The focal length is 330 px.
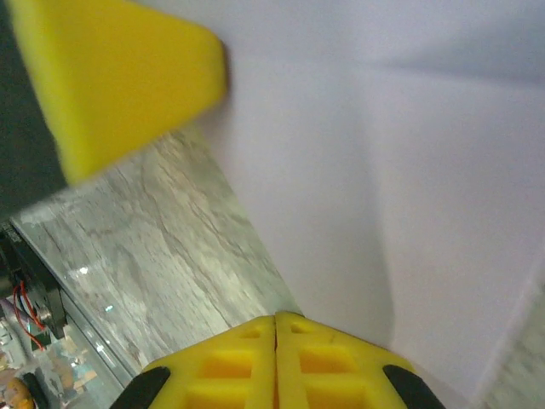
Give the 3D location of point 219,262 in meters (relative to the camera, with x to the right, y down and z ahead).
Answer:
(-0.017, 0.018, 0.106)

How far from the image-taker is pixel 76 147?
5.8 cm

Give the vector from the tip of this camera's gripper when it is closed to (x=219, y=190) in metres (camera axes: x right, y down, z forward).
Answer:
(-0.017, -0.040, 0.002)

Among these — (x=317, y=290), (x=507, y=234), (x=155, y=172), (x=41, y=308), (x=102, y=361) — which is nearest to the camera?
(x=507, y=234)

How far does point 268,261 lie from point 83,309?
220 millimetres

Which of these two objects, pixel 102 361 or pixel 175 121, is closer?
pixel 175 121

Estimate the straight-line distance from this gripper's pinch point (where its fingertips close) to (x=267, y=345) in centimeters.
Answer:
2.1

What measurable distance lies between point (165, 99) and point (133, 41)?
12 millimetres

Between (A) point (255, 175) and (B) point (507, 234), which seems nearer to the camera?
(B) point (507, 234)

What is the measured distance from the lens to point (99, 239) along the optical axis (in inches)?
6.87

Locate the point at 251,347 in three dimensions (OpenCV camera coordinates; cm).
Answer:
(-0.5, 3.1, 7.2)

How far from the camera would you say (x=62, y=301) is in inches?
11.27

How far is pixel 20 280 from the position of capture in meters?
0.320

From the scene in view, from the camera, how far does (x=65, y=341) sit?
1.059 ft

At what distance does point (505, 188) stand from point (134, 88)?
65 millimetres

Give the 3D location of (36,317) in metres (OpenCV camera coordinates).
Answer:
(-0.235, 0.111, 0.325)

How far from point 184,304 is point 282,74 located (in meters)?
0.098

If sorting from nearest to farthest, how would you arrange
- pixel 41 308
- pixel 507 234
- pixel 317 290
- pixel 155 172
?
1. pixel 507 234
2. pixel 317 290
3. pixel 155 172
4. pixel 41 308

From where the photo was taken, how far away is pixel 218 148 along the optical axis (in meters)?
0.090

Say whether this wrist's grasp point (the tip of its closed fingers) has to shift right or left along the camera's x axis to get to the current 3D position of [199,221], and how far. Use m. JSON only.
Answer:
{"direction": "left", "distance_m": 0.025}

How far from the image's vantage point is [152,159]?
0.376ft

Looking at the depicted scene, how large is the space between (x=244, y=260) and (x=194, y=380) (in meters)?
0.040

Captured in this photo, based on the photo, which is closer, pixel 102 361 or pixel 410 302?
pixel 410 302

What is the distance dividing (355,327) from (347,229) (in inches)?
0.96

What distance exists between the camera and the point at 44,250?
27.2 cm

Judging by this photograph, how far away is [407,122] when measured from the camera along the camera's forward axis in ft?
0.183

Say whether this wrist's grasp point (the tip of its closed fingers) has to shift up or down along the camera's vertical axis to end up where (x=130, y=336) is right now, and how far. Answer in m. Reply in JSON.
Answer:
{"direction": "down", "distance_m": 0.041}
